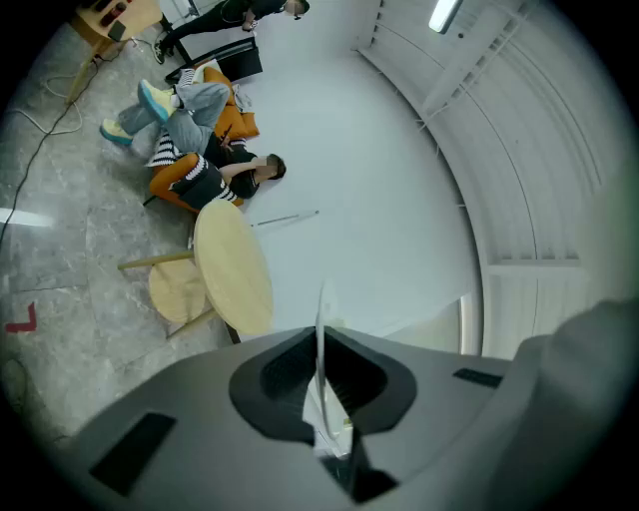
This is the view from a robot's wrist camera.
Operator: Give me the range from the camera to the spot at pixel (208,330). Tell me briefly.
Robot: Roughly 93.8 centimeters.
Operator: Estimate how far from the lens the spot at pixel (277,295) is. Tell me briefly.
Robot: Maybe 118.3 centimeters.
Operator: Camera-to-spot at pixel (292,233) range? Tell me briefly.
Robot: 119.3 centimeters or so.
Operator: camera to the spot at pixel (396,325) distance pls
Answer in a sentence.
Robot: The depth is 118.4 centimeters.
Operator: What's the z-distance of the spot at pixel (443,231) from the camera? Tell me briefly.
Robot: Depth: 119.8 centimeters.
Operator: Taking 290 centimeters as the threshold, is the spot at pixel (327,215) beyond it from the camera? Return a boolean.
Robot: false
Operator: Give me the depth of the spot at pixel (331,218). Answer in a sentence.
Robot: It's roughly 119.7 centimeters from the lens.
